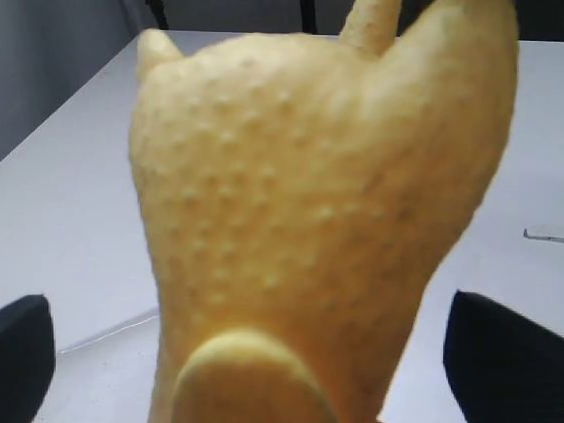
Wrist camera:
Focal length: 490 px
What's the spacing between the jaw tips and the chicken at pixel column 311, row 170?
5.7 cm
